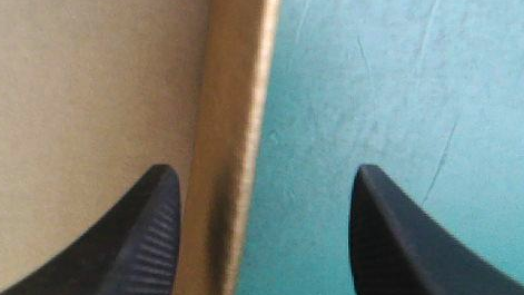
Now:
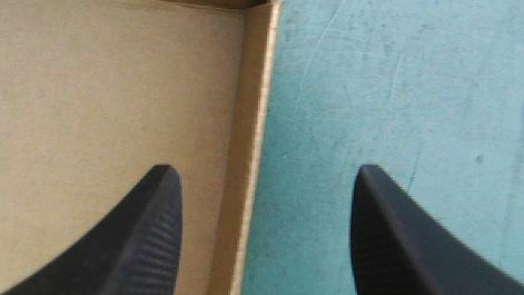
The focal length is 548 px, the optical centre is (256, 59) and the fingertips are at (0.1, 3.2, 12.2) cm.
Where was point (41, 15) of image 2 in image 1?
out of view
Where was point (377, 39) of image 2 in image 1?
out of view
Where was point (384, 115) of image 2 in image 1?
[410, 77]
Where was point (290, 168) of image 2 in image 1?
[280, 152]
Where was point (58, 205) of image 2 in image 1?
out of view
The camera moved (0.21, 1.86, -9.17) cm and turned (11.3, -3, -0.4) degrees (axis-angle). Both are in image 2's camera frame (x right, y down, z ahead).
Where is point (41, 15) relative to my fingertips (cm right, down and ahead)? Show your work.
Same point in image 1: out of view, so can't triangulate
Estimated depth ≈ 29.5 cm
Right of the camera = (x − centre x) × depth ÷ focal length = (41 − 256) × 29.5 ÷ 548 = -11.6 cm
Down from the camera = (y − centre y) × depth ÷ focal length = (15 − 59) × 29.5 ÷ 548 = -2.4 cm
Offset = (right, down, depth) − fingertips = (-11.6, -2.4, 29.5) − (0.1, 3.2, 12.2) = (-11.7, -5.6, 17.3) cm
Between the fingers? no
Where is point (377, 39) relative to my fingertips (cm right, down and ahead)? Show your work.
Same point in image 1: out of view, so can't triangulate
Estimated depth ≈ 29.9 cm
Right of the camera = (x − centre x) × depth ÷ focal length = (377 − 256) × 29.9 ÷ 548 = 6.6 cm
Down from the camera = (y − centre y) × depth ÷ focal length = (39 − 59) × 29.9 ÷ 548 = -1.1 cm
Offset = (right, down, depth) − fingertips = (6.6, -1.1, 29.9) − (0.1, 3.2, 12.2) = (6.5, -4.3, 17.7) cm
Between the fingers? no
